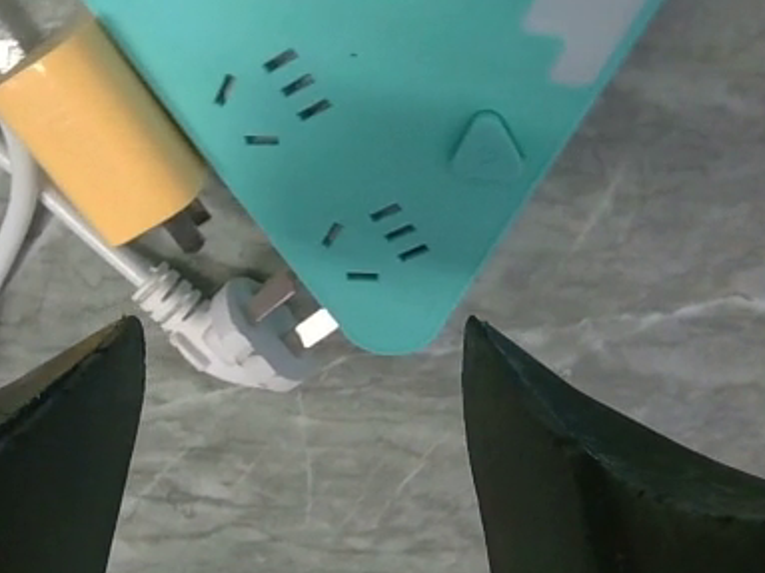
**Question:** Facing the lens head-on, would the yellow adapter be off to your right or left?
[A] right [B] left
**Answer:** A

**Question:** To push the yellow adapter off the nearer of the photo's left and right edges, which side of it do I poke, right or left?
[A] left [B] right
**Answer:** B

